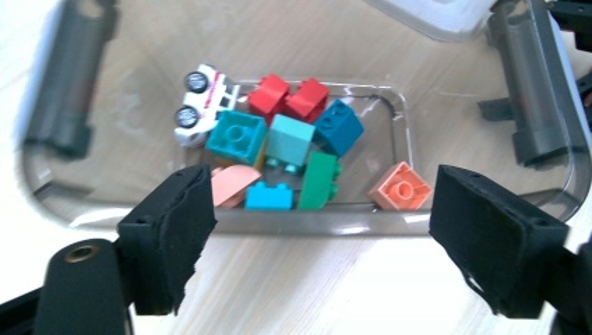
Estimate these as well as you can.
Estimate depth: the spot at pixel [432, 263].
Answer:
23.8 cm
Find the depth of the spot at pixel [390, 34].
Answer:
30.1 cm
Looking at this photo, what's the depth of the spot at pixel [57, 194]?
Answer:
11.9 cm
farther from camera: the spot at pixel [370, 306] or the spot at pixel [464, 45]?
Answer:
the spot at pixel [464, 45]
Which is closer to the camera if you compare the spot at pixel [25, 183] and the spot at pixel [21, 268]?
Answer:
the spot at pixel [25, 183]
